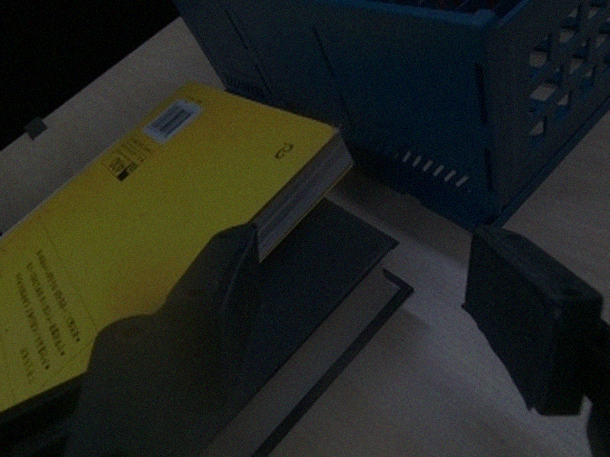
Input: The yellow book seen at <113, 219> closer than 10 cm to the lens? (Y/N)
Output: N
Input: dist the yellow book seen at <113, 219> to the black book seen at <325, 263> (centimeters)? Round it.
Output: About 11 cm.
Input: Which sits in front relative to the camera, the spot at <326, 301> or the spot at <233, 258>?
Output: The nearer one is the spot at <233, 258>.
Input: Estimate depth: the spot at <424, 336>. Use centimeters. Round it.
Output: 16 cm, roughly.
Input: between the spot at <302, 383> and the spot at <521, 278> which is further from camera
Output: The spot at <302, 383> is the farther one.
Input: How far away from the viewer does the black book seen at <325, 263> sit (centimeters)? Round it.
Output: That's 15 cm.
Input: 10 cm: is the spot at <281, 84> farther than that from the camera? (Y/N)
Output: Y
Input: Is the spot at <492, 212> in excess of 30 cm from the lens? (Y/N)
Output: N
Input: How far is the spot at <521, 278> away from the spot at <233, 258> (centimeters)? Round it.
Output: Around 6 cm.
